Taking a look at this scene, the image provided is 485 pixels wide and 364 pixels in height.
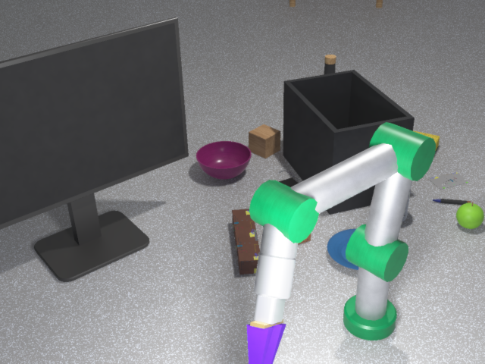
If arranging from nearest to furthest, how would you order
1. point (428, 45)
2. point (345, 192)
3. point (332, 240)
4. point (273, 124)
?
point (345, 192), point (332, 240), point (273, 124), point (428, 45)

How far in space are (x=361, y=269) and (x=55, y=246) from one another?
0.692 m

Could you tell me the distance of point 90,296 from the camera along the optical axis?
131.5 cm

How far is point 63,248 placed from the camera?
1.436 meters

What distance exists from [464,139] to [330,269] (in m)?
0.710

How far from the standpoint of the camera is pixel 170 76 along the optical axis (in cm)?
139.0

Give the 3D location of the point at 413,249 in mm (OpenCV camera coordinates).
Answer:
(375, 147, 1421)

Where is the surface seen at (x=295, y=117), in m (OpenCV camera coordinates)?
(0.133, -0.163, 1.631)

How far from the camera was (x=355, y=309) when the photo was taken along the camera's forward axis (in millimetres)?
1213

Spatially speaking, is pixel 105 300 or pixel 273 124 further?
pixel 273 124

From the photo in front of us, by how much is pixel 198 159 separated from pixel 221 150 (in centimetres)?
8.4

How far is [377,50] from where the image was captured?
241.5 cm

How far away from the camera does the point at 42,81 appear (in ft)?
3.981

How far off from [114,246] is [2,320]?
283mm

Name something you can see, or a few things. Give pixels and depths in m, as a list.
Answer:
- box (245,241): 1.397 m
- card (448,180): 1.648 m

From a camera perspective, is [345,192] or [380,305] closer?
[345,192]

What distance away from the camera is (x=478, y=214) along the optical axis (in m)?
1.445

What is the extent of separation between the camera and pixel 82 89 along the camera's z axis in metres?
1.274
